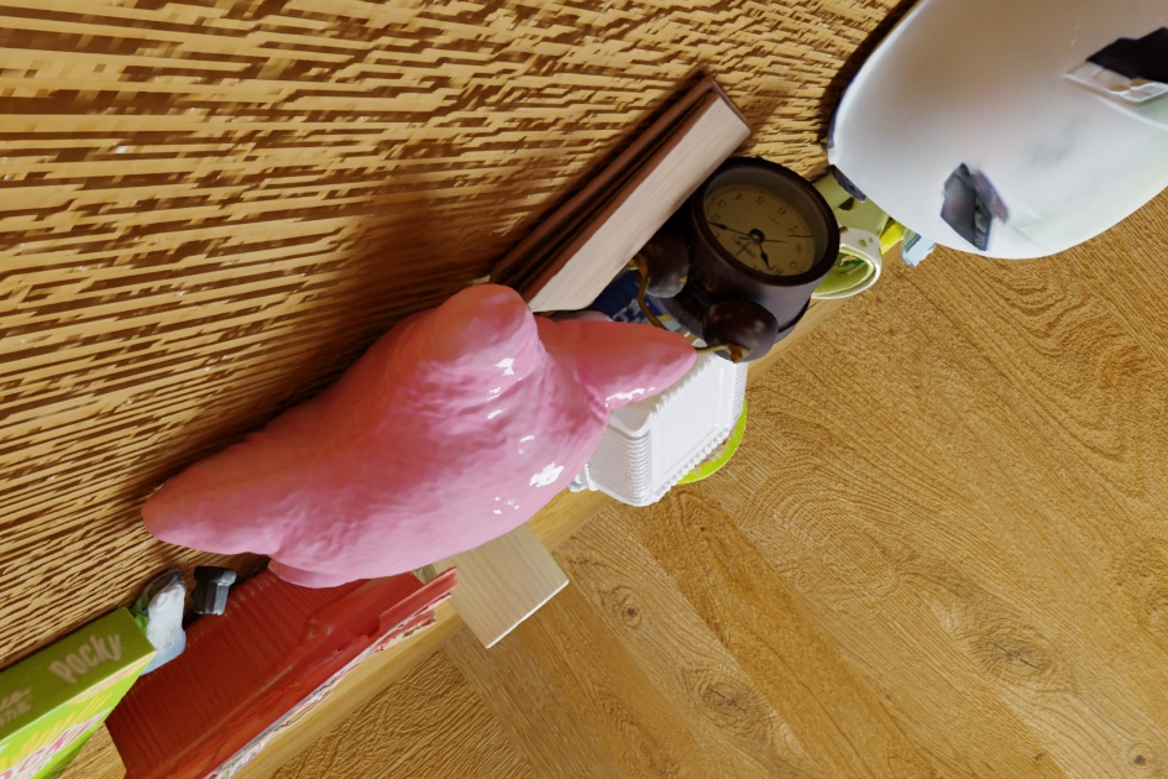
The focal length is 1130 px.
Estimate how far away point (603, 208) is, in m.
0.443
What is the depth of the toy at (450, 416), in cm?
41.7
